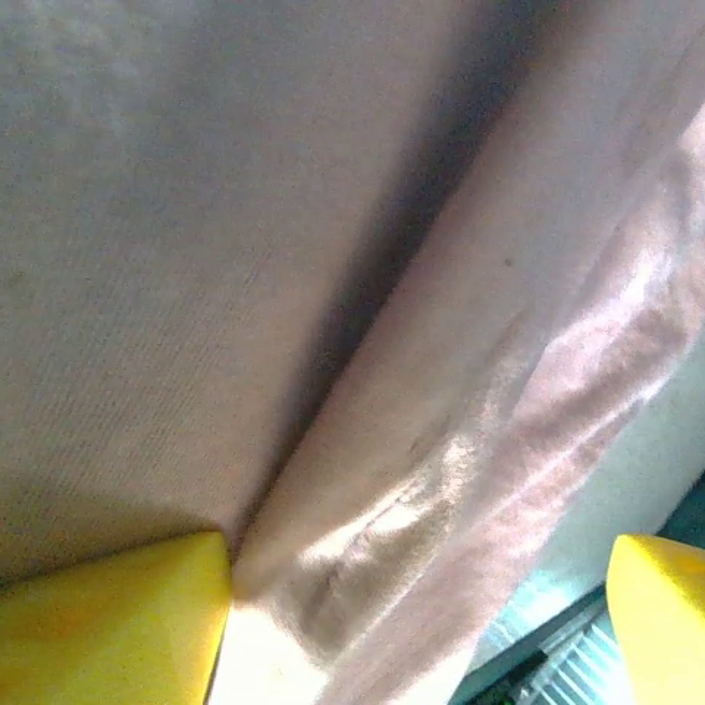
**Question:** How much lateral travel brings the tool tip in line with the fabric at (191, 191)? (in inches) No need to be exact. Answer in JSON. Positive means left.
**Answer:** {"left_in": 1}

